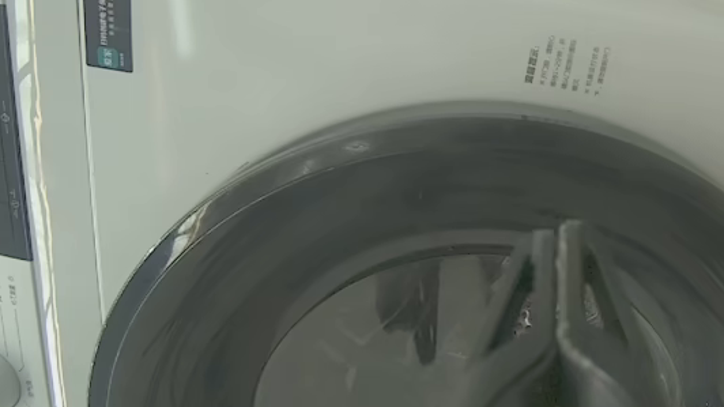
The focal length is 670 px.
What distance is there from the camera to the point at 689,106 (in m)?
0.364

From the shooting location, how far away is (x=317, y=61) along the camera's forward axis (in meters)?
0.405

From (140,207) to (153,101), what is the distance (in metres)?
0.071

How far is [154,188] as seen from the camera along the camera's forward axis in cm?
46.1

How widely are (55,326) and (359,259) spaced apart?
24.8 centimetres

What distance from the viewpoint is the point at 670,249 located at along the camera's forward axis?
0.350 meters

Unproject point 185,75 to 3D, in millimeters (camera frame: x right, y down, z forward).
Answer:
(-97, -74, 427)

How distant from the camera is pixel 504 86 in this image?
383mm

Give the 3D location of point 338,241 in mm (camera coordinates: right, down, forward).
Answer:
(-12, 22, 404)

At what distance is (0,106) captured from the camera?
482 mm

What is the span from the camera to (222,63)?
422 mm

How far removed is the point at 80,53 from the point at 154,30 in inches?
2.08

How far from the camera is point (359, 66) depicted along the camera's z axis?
0.398 metres

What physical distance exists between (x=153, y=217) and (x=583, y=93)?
0.277m

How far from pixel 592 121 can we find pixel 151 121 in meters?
0.261

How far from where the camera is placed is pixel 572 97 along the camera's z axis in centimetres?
37.6

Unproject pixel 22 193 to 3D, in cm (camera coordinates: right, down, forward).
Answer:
(-21.1, -0.7, 50.4)
